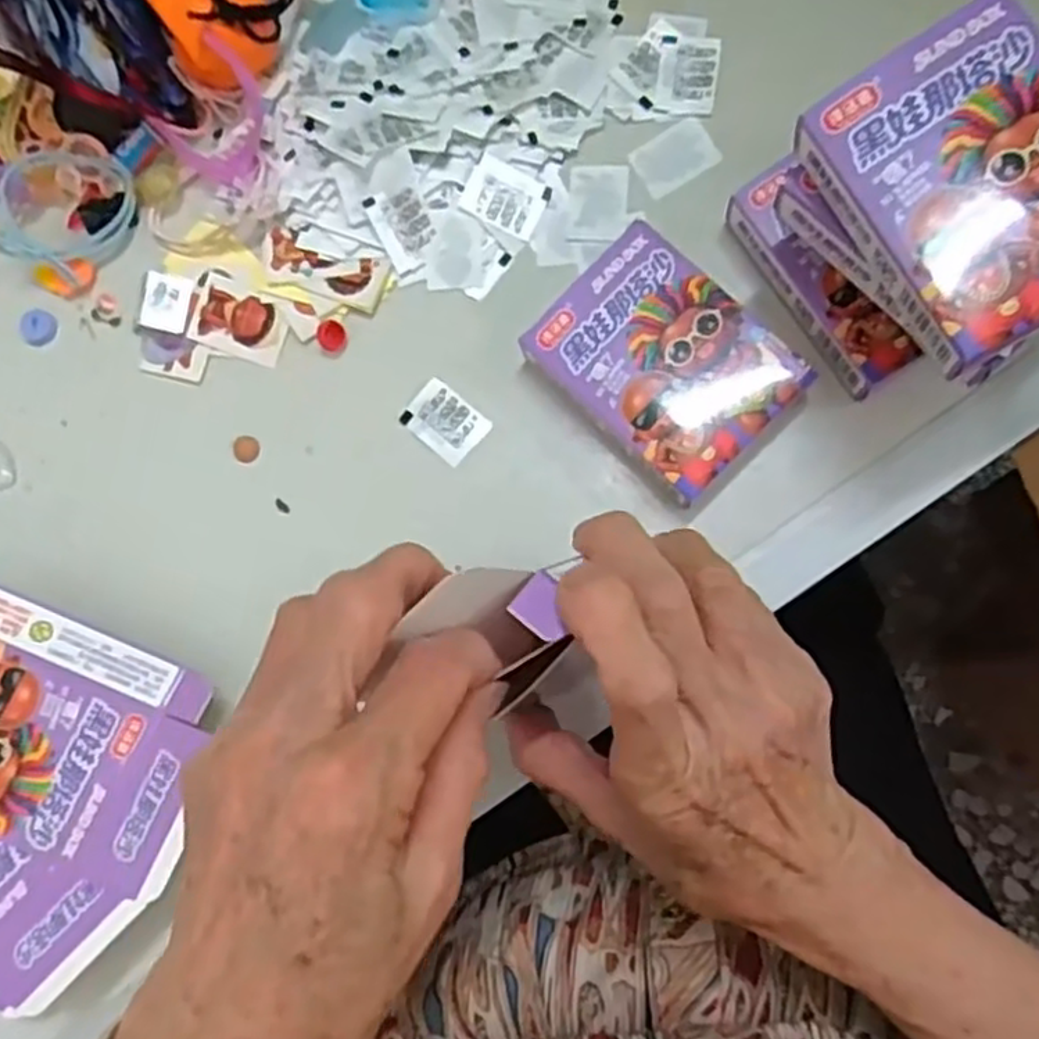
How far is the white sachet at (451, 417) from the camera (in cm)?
35.8
